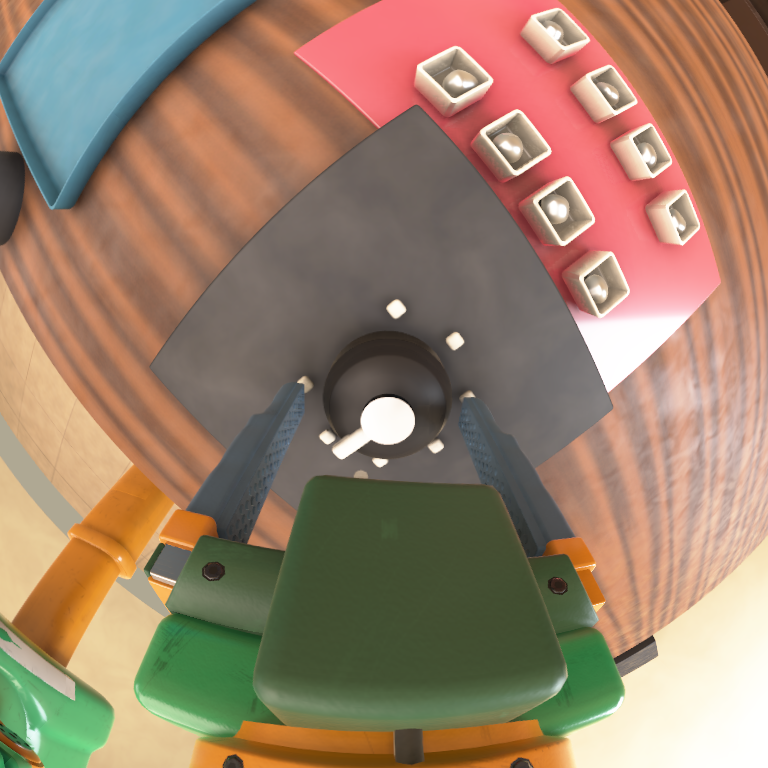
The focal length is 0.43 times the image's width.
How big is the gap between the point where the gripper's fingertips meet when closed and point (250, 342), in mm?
80

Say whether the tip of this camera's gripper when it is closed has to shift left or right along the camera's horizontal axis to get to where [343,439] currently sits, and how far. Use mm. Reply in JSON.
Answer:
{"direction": "left", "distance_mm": 19}

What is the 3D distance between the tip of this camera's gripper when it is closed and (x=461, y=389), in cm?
4.6

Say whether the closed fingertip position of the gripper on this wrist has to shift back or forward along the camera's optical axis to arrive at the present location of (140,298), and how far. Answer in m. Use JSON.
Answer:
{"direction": "forward", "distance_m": 0.036}

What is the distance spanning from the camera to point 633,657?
1.839 feet

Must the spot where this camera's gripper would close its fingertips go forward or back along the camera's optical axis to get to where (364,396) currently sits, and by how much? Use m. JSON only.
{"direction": "back", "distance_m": 0.021}

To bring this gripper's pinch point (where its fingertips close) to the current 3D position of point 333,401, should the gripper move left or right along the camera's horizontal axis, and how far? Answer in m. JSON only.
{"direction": "left", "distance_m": 0.023}

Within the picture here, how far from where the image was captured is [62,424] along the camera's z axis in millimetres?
1254

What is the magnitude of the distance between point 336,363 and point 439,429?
6.0 centimetres

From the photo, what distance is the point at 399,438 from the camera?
5.94 inches

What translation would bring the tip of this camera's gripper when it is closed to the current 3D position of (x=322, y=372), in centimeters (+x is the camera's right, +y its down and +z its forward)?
(-3.3, -1.7, 0.9)

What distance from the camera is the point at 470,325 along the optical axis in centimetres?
16.7

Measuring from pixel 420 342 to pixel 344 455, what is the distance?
2.64 inches

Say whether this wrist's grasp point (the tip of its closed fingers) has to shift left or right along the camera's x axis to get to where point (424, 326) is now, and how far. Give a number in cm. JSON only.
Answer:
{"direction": "right", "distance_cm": 2.1}

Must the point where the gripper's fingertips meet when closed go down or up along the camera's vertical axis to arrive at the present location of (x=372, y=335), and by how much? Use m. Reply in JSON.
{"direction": "up", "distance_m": 0.035}

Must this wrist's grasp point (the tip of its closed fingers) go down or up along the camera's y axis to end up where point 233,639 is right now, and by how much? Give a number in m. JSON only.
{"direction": "down", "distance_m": 0.029}

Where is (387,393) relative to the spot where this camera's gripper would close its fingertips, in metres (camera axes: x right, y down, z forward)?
(0.002, -0.006, -0.022)

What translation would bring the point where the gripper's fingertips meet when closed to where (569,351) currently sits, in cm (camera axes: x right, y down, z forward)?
(10.8, -3.0, 0.3)

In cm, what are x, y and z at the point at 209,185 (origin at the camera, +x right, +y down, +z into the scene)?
(-11.9, -13.6, 17.6)

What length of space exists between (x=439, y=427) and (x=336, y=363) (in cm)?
5.9
